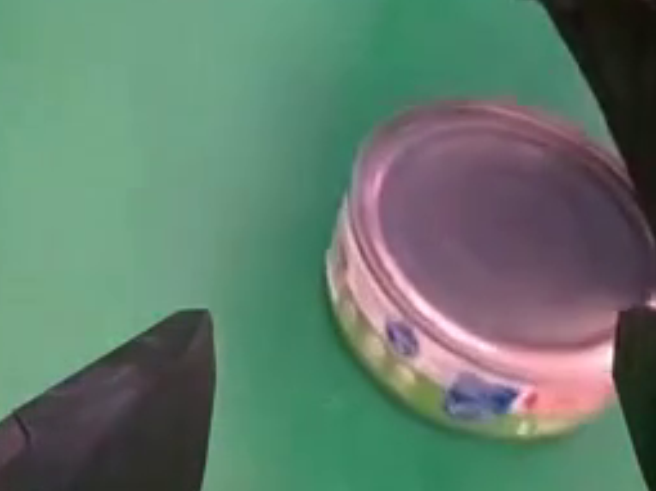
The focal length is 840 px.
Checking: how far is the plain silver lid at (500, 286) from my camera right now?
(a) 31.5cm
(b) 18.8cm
b
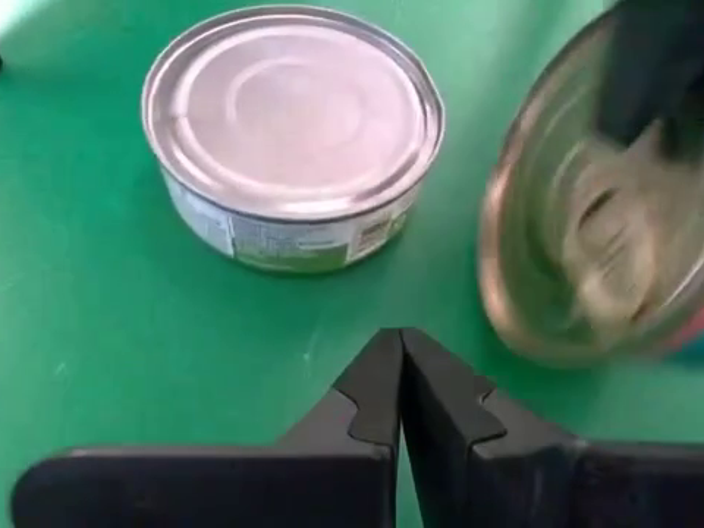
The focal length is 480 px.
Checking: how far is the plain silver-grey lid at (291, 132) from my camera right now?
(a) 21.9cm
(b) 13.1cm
b
